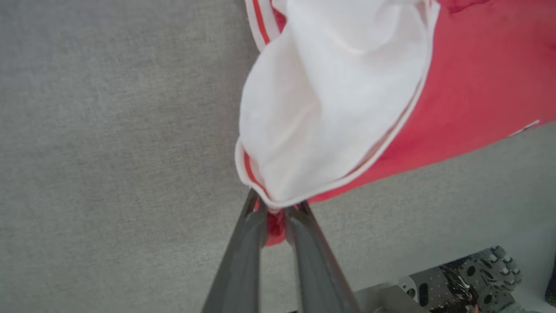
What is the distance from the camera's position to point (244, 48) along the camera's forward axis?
0.134 metres

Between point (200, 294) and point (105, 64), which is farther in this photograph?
point (200, 294)

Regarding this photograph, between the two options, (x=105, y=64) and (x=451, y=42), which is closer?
(x=105, y=64)

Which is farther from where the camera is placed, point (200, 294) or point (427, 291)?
point (427, 291)

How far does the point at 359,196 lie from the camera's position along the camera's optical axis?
6.56 inches

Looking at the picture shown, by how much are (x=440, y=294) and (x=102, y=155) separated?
673mm

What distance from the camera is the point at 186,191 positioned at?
145 mm

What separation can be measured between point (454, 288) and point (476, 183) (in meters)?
0.474

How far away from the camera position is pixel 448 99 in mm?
160

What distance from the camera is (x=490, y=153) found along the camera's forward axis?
0.587 ft

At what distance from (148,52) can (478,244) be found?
0.328 metres

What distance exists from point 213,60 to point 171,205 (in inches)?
3.93

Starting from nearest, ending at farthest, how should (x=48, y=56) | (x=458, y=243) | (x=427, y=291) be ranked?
(x=48, y=56) < (x=458, y=243) < (x=427, y=291)

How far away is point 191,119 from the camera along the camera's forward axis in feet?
0.449

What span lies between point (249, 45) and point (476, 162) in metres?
0.208

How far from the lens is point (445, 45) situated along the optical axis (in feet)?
0.513

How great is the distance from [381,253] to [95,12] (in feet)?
0.889

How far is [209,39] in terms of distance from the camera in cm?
13.1

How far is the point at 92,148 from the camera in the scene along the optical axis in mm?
132

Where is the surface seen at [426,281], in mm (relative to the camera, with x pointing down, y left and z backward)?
(263, -332, -467)

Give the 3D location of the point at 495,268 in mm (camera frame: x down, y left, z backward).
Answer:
(230, -483, -448)

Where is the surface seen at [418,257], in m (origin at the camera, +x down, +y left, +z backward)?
(0.086, -0.130, -0.194)

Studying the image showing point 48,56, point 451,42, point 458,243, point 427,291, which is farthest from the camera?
point 427,291
